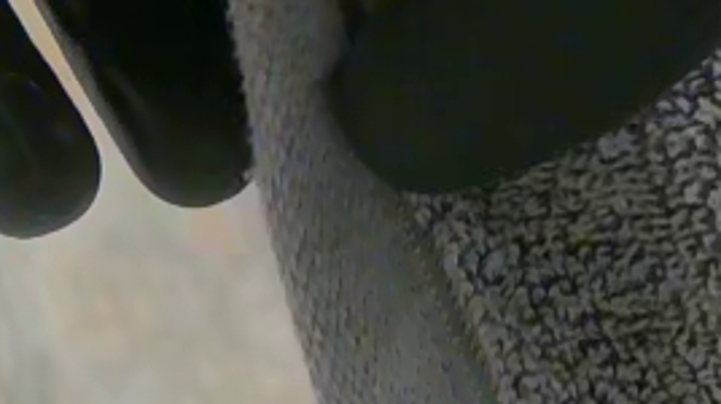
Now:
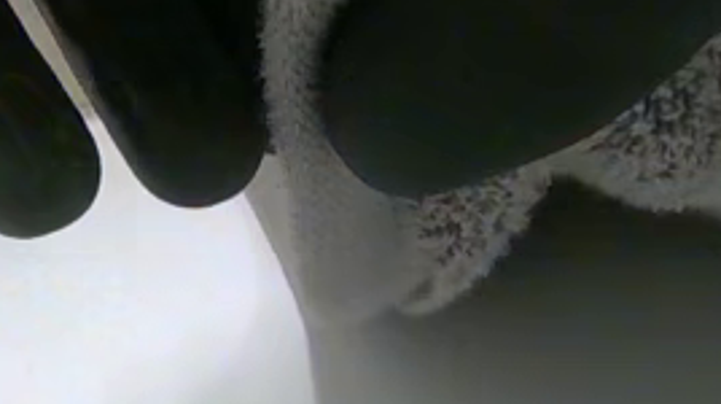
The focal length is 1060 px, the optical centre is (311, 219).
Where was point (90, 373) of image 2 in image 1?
out of view
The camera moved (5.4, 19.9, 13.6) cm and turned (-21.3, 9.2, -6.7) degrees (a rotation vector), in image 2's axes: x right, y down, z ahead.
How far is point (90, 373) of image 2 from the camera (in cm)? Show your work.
Same point in image 1: out of view, so can't triangulate
Depth by eye: about 38.1 cm
